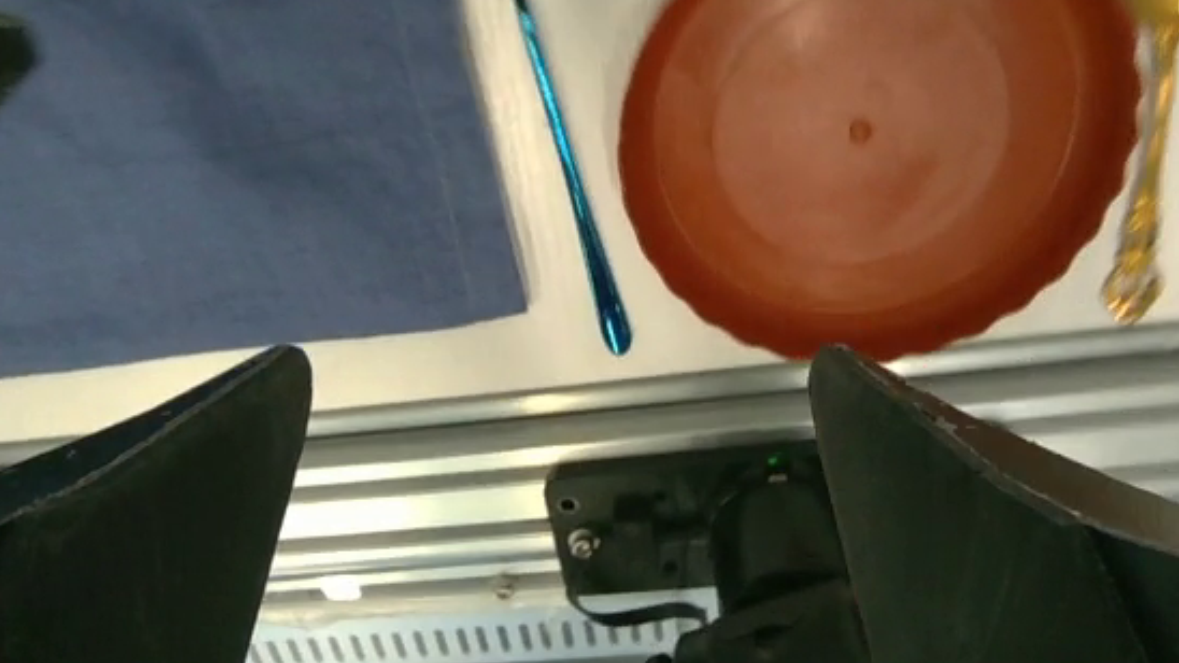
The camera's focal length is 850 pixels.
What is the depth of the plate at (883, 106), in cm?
29.7
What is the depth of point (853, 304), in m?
0.33
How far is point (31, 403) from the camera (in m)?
0.37
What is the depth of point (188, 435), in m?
0.10
